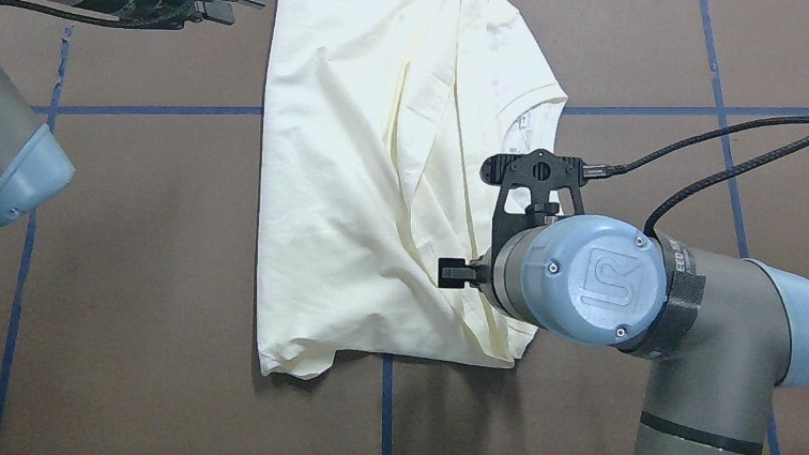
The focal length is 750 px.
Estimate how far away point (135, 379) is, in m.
0.787
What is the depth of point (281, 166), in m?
0.856
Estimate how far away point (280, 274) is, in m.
0.807
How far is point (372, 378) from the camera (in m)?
0.789
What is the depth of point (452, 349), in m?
0.790
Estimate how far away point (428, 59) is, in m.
0.887
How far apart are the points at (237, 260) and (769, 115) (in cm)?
64.8
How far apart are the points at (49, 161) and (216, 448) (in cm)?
35.4
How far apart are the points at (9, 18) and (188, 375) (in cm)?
51.4
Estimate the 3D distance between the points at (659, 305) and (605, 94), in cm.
51.4
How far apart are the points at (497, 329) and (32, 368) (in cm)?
49.1
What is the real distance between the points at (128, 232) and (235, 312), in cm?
15.5
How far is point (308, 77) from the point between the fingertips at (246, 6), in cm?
17.9
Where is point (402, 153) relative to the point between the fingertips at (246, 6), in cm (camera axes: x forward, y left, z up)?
11.8, -15.1, -13.5
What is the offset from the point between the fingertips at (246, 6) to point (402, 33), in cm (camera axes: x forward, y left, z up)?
17.9, -15.1, 1.4
